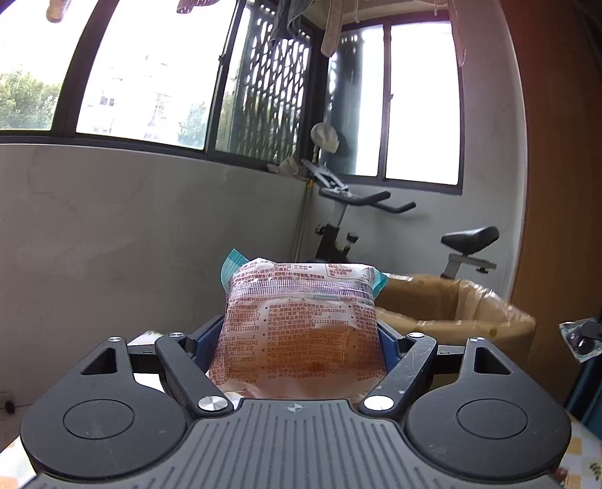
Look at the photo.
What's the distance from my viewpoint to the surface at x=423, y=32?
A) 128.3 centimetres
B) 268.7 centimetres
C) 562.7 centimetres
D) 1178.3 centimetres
A
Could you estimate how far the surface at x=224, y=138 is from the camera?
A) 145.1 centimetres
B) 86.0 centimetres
A
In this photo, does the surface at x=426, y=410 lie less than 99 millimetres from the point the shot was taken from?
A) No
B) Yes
B
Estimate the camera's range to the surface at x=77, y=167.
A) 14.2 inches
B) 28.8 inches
B
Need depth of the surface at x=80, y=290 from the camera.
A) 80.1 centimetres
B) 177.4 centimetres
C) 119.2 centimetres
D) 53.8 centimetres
A
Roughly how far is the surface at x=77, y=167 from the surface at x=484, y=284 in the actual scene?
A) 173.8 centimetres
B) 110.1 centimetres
A
